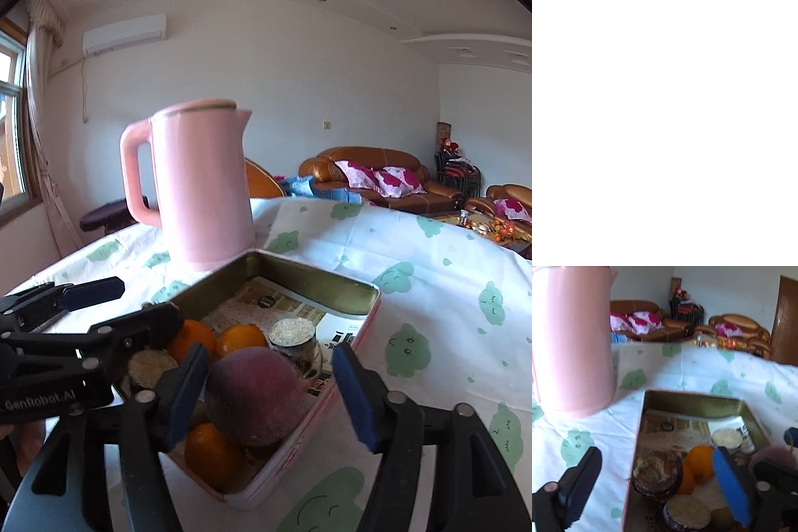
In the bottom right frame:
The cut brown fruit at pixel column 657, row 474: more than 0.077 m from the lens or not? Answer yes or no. Yes.
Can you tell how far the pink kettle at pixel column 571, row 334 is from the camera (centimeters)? 20.2 cm.
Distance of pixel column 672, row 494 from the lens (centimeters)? 12.4 cm.
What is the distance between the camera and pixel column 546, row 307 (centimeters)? 17.2 cm.
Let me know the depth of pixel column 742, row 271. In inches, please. 125.8 in.
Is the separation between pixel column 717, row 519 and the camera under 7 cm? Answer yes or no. No.
